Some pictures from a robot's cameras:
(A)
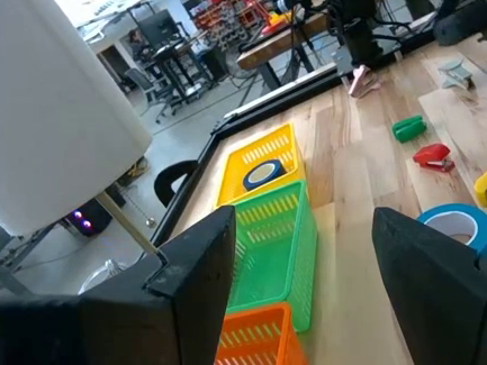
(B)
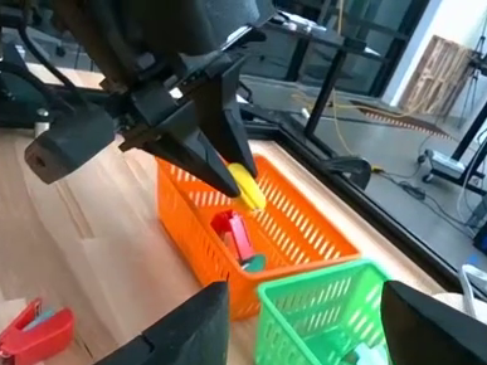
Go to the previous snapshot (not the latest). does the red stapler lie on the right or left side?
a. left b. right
b
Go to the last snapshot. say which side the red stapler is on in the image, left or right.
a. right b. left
b
